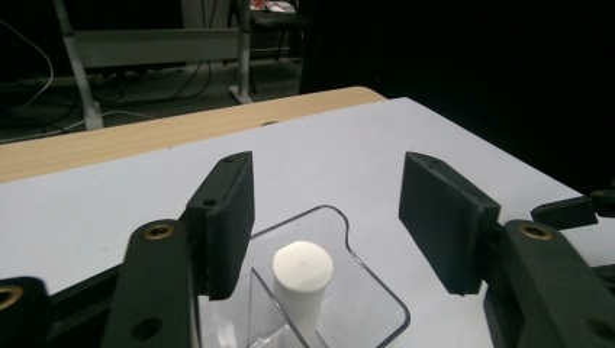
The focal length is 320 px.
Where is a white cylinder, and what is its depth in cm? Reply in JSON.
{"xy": [302, 260], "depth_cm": 13.6}
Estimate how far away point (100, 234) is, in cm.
24.2
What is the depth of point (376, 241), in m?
0.276
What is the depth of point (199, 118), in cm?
43.3
